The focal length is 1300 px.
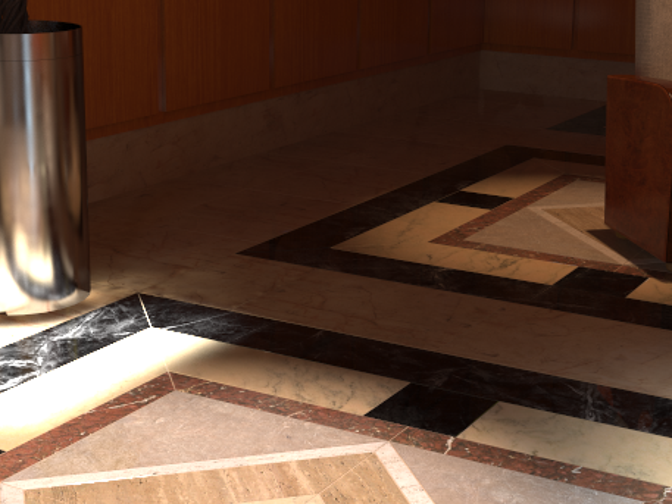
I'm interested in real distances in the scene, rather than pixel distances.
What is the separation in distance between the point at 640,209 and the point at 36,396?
6.95 ft

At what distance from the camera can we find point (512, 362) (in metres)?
3.37

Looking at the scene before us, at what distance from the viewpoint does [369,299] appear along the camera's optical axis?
3.88 meters

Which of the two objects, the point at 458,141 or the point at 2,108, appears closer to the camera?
the point at 2,108

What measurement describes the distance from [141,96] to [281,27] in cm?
102

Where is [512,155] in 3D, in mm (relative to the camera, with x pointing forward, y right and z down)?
(6002, 820, -450)

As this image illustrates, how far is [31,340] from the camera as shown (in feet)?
11.5

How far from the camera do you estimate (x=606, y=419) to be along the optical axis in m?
3.01

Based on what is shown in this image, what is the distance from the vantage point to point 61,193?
3.68 meters

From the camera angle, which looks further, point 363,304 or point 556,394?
point 363,304

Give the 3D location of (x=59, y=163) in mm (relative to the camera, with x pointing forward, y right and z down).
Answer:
(3656, -766, -246)

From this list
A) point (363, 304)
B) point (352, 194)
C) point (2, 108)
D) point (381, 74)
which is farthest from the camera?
point (381, 74)

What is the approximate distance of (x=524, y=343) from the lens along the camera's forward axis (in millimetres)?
3512

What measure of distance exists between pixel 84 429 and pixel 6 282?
0.87 m

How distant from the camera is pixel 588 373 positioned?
130 inches

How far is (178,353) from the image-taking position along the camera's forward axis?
342 centimetres

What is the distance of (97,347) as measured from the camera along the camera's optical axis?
3.46 meters

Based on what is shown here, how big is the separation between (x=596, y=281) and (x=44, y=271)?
5.49ft

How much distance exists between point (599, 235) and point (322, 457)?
2104 millimetres

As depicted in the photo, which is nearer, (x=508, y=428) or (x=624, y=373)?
(x=508, y=428)

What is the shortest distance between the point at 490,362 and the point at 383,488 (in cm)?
79

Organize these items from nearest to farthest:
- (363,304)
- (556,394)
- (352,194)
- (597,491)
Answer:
(597,491) → (556,394) → (363,304) → (352,194)

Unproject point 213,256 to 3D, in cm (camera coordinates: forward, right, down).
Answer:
(430, -40, 1)
